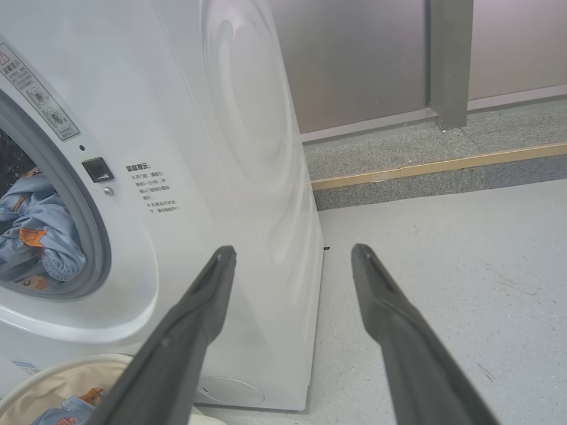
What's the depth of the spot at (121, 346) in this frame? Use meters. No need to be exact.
0.43 meters.
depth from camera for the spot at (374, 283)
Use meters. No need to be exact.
0.09 meters.
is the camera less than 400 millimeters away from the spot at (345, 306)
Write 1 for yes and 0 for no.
0
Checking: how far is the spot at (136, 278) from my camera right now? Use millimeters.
361 millimeters.
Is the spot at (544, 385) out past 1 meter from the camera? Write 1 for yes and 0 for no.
0
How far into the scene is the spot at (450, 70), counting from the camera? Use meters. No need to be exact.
0.91 meters.
